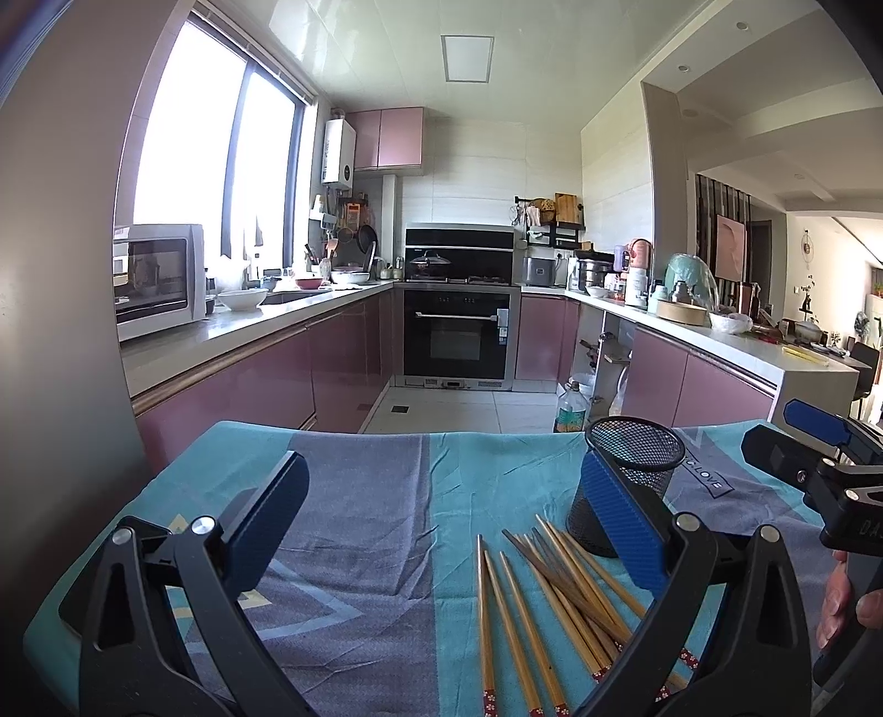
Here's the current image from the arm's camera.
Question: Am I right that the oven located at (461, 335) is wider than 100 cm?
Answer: No

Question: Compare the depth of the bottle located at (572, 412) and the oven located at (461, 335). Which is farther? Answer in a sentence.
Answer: The oven is the farther one.

